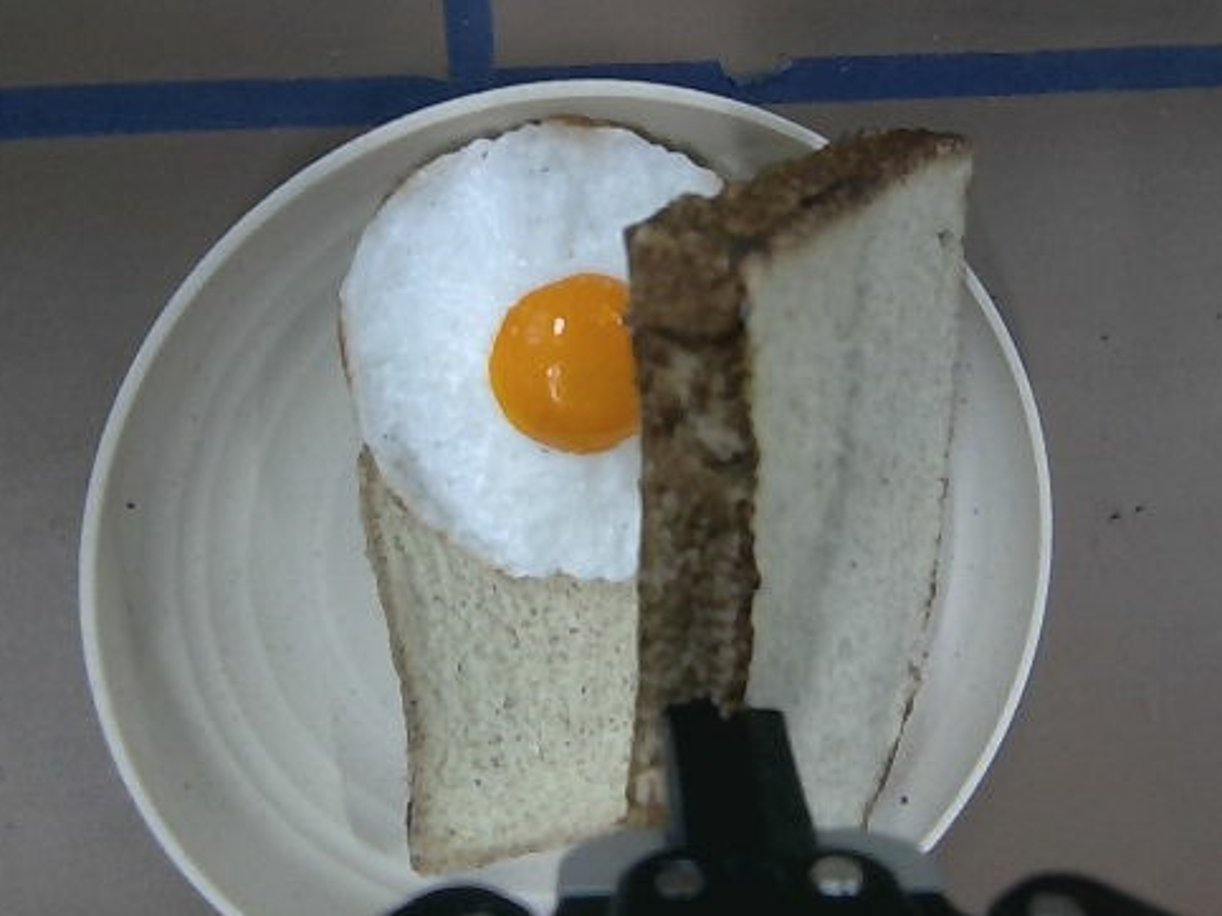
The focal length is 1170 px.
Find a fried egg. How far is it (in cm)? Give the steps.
Position in the image: (481, 299)
Opposite edges: (461, 545), (556, 120)
Size in the image = sqrt((556 - 461)**2 + (545 - 120)**2) = 435 px
Real size ~ 8.6 cm
Depth = focal length * real size / size in the image = 1170 * 8.6 / 435 = 23.1 cm
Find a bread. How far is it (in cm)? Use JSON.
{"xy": [795, 294], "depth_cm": 15.0}
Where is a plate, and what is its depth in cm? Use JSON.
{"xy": [244, 687], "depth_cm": 24.4}
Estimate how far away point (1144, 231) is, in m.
0.284
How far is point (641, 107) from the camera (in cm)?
22.9
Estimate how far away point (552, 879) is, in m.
0.263
